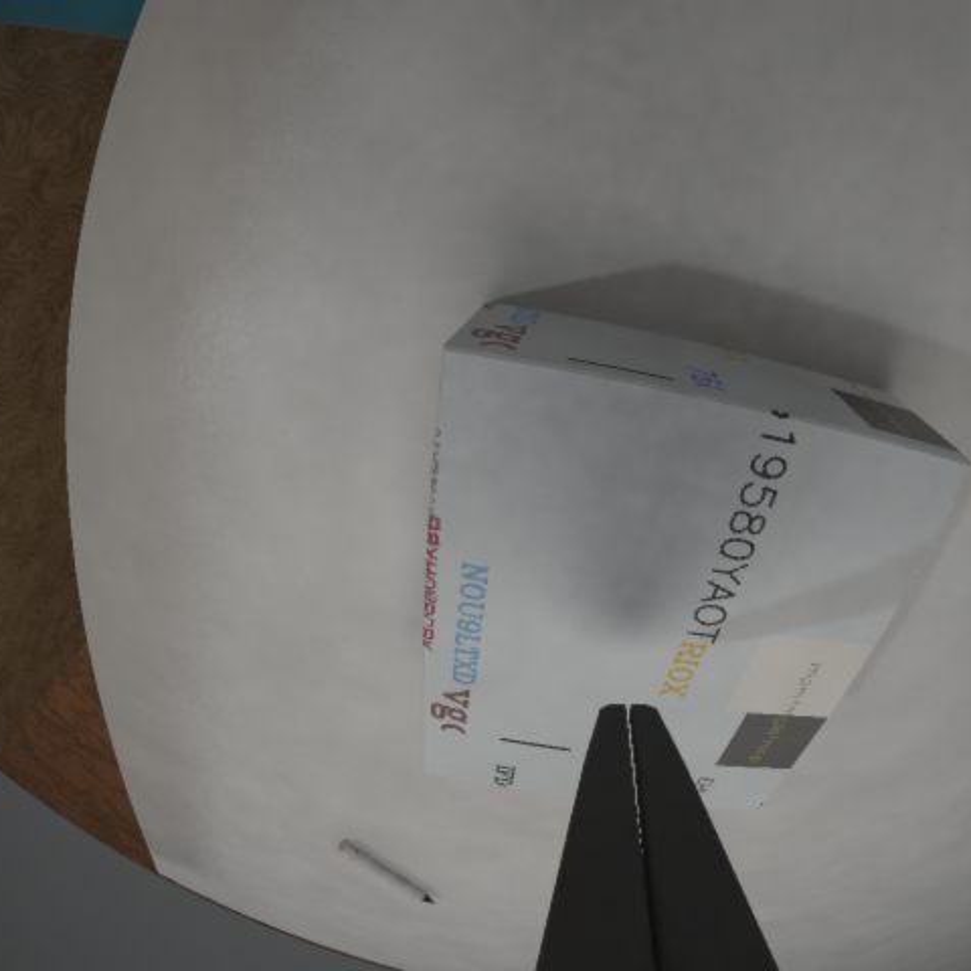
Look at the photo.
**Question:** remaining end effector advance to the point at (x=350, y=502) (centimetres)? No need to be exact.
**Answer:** The point at (x=350, y=502) is 7 centimetres ahead.

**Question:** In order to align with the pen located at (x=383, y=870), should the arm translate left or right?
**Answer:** left

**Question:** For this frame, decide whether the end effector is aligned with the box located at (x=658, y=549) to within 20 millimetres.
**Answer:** No

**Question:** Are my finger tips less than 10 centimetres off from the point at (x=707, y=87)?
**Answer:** No

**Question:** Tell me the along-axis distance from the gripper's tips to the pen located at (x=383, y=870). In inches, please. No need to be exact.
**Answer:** Looks like 4 inches.

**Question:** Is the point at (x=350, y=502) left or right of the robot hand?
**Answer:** My answer: left.

